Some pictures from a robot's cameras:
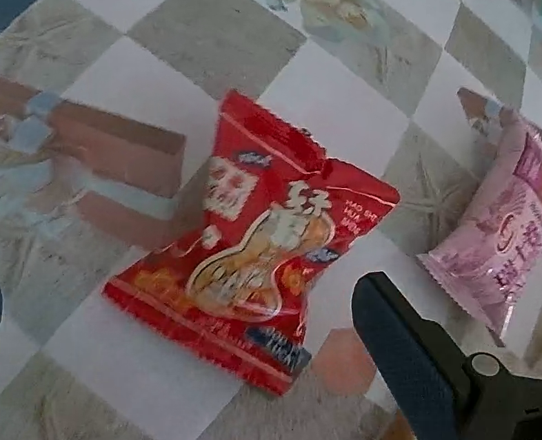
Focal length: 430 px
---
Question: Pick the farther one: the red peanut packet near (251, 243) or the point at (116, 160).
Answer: point at (116, 160)

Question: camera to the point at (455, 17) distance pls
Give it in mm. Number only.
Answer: 239

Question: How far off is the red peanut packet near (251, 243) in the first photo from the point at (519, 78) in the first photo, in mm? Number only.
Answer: 238

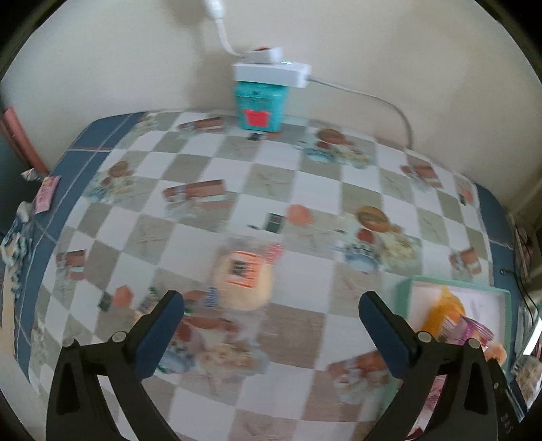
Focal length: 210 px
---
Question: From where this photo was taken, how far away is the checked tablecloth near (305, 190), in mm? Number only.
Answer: 275

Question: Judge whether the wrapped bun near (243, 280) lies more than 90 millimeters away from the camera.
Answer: Yes

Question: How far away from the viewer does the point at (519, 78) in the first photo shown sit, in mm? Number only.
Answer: 245

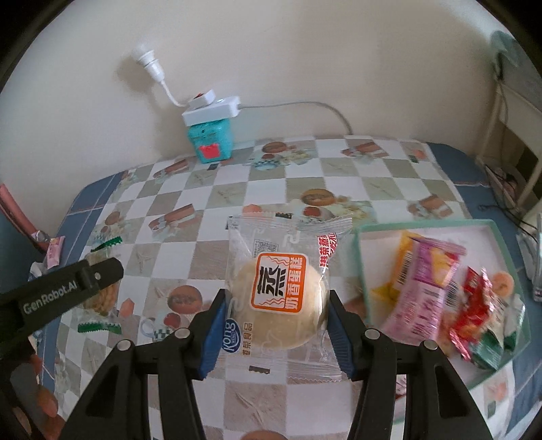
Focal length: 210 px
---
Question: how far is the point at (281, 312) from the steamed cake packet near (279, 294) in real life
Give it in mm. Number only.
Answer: 9

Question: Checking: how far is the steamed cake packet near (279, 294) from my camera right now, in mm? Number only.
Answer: 99

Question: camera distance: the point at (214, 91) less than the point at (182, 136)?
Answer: Yes

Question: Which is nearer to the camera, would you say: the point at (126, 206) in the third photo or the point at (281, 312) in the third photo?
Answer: point at (281, 312) in the third photo

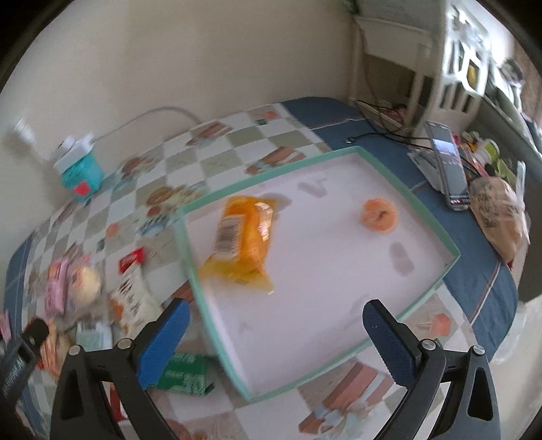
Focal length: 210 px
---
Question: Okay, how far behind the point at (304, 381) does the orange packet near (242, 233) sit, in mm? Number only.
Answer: 51

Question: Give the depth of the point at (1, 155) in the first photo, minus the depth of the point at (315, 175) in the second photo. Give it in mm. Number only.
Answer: -145

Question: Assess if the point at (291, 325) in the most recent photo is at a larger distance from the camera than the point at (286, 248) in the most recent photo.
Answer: No

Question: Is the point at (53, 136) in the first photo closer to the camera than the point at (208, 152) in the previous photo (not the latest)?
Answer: Yes

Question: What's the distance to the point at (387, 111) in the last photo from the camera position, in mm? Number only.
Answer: 453

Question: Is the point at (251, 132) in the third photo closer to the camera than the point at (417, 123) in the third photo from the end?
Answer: No

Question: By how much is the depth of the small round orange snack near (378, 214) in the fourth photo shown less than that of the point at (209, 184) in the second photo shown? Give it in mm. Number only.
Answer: 50

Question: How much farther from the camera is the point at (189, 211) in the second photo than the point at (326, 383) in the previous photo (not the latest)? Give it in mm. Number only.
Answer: 85

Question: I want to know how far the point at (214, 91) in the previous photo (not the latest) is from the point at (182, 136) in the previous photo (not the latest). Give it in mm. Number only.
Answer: 141

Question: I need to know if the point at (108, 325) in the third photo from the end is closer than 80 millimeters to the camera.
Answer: No

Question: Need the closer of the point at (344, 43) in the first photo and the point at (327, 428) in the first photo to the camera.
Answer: point at (327, 428) in the first photo

